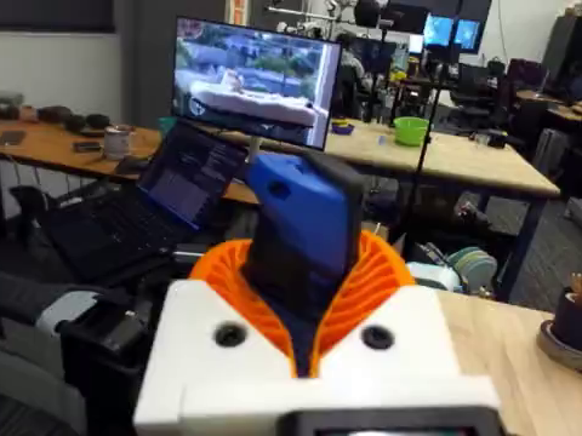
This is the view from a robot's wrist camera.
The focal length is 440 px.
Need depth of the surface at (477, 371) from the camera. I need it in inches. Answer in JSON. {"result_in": 26.3}
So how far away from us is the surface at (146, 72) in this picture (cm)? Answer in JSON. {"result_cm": 339.2}
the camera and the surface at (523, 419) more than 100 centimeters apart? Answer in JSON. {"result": false}
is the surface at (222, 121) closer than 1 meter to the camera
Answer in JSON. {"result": false}
